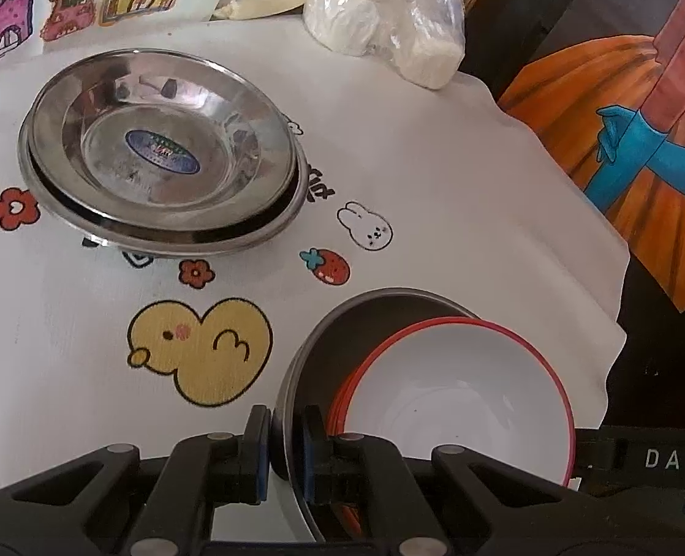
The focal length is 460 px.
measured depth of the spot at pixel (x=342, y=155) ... 354 mm.
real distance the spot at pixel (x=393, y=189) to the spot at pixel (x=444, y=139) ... 142 mm.
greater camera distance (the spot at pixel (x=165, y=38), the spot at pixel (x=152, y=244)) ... The spot at pixel (x=165, y=38).
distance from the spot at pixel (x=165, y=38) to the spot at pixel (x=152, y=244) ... 257 mm.
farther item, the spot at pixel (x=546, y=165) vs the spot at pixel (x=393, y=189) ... The spot at pixel (x=546, y=165).
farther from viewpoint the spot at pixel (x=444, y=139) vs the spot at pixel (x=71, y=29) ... The spot at pixel (x=444, y=139).
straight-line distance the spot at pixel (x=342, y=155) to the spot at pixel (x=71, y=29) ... 246 mm.
